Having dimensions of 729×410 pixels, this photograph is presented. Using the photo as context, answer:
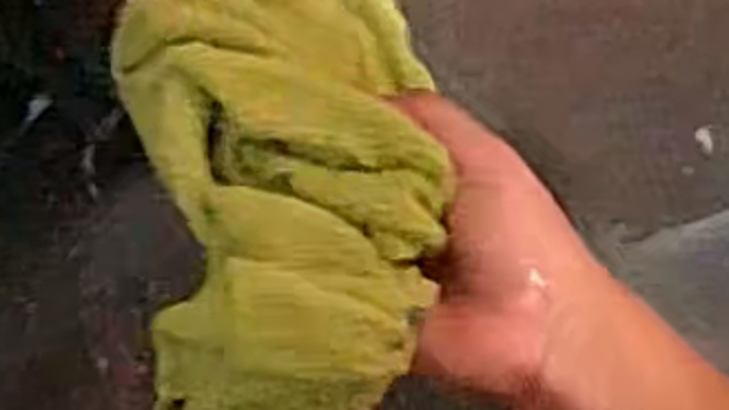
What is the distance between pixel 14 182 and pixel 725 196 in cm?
78.1

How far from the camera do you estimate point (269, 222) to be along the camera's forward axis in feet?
1.341

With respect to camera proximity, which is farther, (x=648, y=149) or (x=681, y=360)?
(x=648, y=149)

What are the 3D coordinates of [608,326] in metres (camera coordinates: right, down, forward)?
(0.077, 0.038, 0.417)

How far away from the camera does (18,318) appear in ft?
3.449

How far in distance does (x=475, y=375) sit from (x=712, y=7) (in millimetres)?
1074

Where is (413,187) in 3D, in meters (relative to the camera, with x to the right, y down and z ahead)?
(0.016, -0.006, 0.425)

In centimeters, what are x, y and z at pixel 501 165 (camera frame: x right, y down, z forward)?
(4.5, -1.3, 43.7)

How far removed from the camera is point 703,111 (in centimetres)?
144.5

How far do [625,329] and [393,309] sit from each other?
7.5cm

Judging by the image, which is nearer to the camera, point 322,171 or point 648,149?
point 322,171

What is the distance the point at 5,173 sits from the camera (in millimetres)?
1035

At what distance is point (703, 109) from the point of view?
4.750 ft

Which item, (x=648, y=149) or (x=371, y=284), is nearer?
(x=371, y=284)

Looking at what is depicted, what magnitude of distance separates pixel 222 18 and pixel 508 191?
0.108 m

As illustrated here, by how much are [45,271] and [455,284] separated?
67.5 cm

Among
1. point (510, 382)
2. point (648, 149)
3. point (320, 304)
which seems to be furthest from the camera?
point (648, 149)

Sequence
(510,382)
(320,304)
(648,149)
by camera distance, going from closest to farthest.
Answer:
(320,304) → (510,382) → (648,149)

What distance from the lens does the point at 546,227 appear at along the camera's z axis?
1.407 ft

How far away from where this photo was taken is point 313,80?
41.9 cm

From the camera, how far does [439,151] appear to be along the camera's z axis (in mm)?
427

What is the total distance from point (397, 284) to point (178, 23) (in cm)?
10.9

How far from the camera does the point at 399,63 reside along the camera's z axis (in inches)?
18.01
